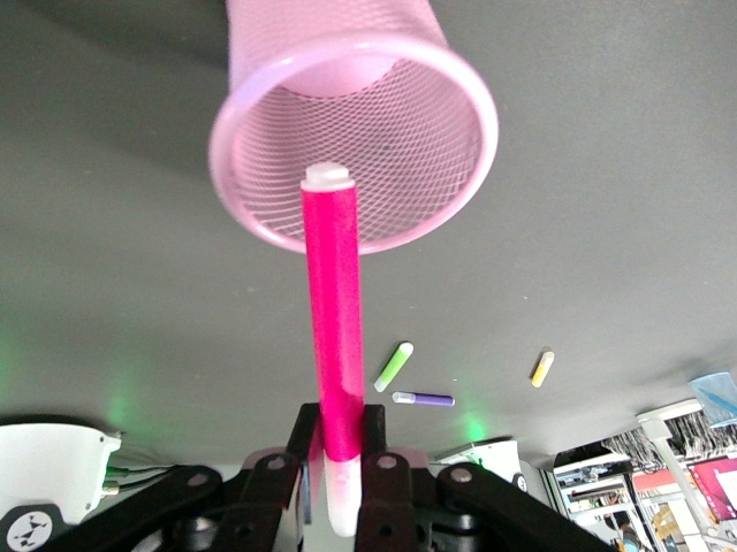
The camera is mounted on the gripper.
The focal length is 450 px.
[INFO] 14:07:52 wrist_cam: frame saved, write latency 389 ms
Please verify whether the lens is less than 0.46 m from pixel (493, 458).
nope
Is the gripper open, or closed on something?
Closed on a pink marker
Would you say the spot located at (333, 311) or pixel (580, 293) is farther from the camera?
That's pixel (580, 293).
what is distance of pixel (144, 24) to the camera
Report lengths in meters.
It's about 0.181 m away.
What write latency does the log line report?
389 ms
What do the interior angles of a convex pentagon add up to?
The interior angles of a convex pentagon add up to 540 degrees.
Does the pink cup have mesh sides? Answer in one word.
Yes
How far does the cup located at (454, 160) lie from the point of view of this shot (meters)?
It's about 0.163 m away.
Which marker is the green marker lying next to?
The green marker is lying next to the purple marker.
